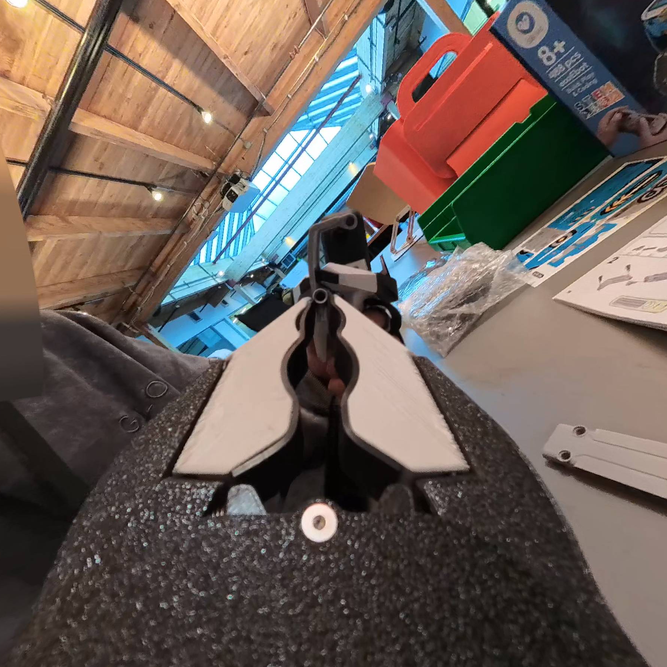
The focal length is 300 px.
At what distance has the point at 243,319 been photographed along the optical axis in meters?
1.344

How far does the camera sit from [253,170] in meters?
4.852

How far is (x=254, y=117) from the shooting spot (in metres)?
4.505

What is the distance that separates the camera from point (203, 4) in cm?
280.7

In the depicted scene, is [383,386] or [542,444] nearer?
[383,386]

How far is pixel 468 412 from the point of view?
7.8cm

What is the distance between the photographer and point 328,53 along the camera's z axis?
4302 mm

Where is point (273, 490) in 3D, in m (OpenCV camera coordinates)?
(-0.015, 0.038, 0.073)

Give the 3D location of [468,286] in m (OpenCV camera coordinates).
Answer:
(0.147, -0.052, 0.334)

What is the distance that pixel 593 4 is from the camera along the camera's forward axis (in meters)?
0.279

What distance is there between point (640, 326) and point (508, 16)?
1.217 ft

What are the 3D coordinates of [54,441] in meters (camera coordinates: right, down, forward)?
(-0.232, 0.089, 0.243)

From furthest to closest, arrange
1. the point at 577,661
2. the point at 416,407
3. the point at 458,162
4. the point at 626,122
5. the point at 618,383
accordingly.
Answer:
1. the point at 458,162
2. the point at 626,122
3. the point at 618,383
4. the point at 416,407
5. the point at 577,661

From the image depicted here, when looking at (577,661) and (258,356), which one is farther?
(258,356)

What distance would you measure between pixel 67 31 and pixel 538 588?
12.166 ft

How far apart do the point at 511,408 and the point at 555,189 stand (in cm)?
37.6

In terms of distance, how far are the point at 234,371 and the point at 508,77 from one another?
0.781 metres

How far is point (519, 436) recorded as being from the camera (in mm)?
198

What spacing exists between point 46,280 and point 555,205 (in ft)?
17.086

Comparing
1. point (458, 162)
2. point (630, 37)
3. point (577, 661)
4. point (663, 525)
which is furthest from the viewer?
point (458, 162)

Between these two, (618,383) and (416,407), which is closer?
(416,407)

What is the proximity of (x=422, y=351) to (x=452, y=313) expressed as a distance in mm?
76

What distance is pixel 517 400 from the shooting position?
22.1cm
